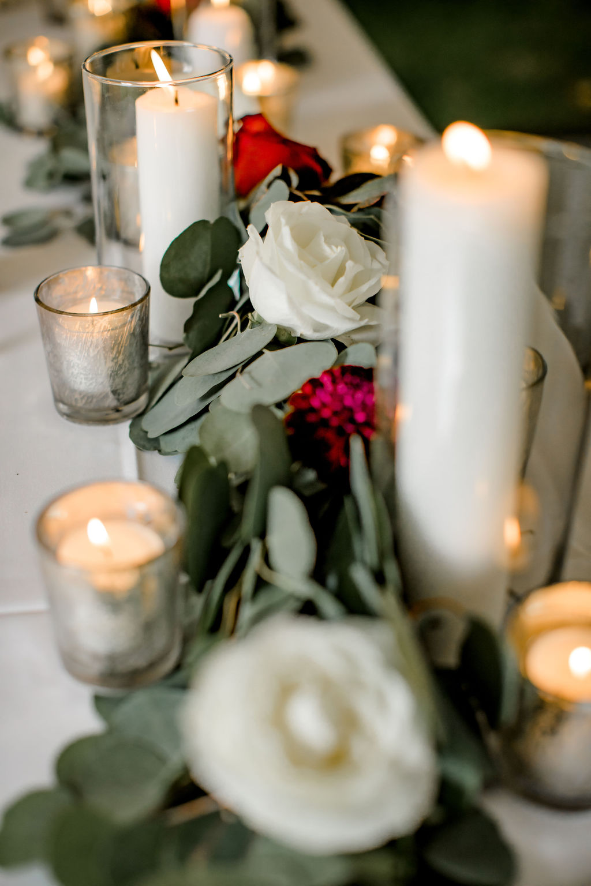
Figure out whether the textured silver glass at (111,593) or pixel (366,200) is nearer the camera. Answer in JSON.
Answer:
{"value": "textured silver glass at (111,593)"}
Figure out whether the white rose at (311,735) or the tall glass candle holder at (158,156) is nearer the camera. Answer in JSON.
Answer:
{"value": "white rose"}
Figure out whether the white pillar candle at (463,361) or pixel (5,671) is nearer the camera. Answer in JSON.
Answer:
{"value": "white pillar candle at (463,361)"}
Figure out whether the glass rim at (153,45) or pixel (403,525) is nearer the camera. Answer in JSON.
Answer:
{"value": "pixel (403,525)"}
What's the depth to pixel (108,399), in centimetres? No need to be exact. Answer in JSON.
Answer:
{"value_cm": 75}
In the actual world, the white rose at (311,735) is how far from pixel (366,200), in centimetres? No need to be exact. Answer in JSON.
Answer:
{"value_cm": 38}
